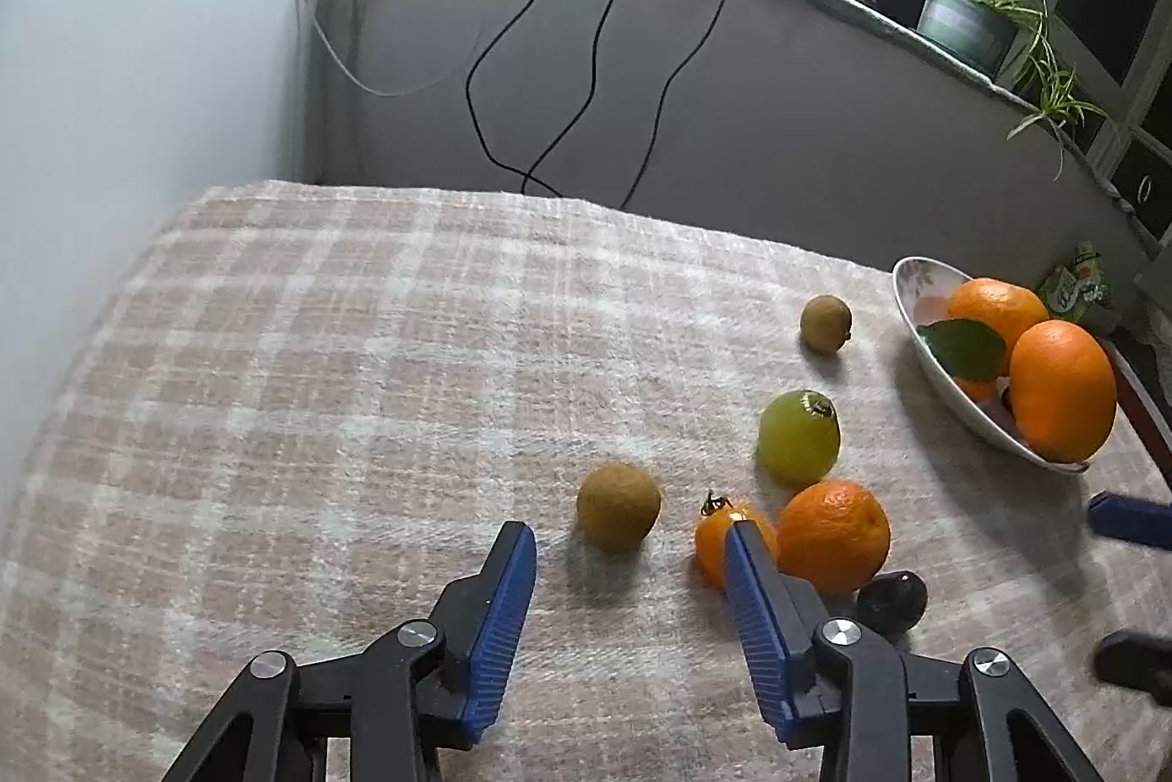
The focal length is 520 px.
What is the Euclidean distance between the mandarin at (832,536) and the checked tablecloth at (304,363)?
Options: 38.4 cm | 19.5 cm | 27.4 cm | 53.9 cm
19.5 cm
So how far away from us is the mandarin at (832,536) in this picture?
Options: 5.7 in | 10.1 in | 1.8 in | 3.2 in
5.7 in
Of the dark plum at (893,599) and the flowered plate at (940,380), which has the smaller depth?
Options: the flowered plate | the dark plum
the dark plum
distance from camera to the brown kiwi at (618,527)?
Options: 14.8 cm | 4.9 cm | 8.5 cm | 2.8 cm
14.8 cm
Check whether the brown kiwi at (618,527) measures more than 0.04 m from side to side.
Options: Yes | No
No
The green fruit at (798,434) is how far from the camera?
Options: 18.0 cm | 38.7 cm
18.0 cm
